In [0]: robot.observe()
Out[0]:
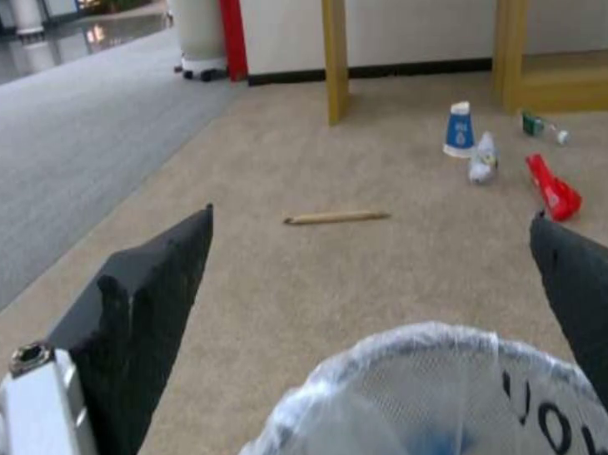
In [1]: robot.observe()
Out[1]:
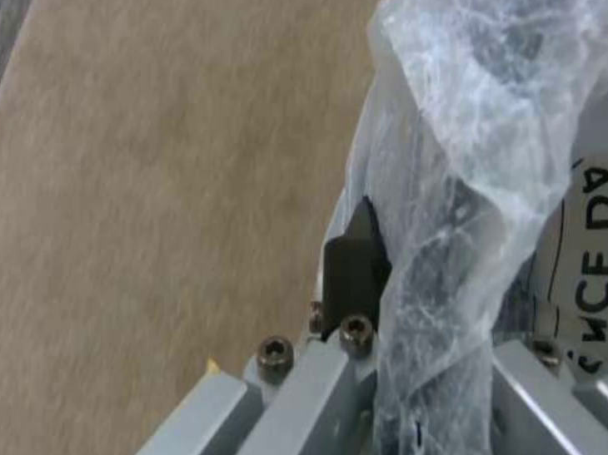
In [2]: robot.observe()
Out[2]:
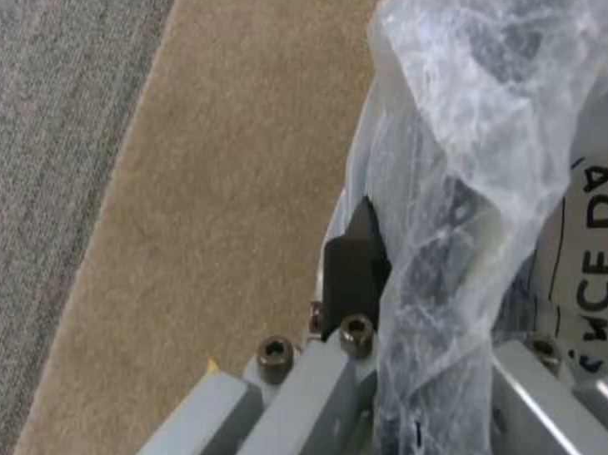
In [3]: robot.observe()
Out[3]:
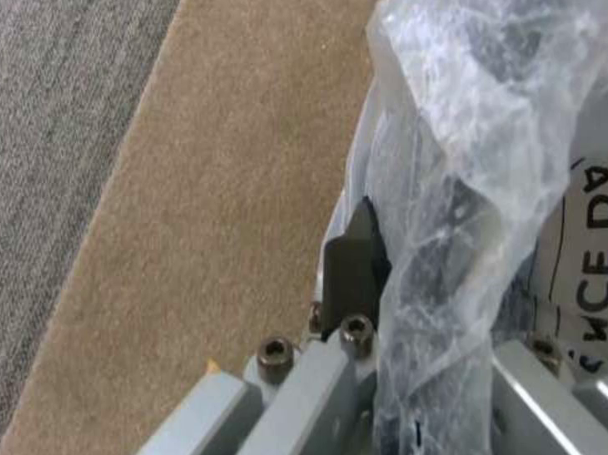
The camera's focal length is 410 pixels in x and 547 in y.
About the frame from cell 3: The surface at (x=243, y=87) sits 0.429 m from the camera.
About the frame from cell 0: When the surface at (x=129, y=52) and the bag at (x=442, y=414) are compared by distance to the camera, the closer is the bag at (x=442, y=414).
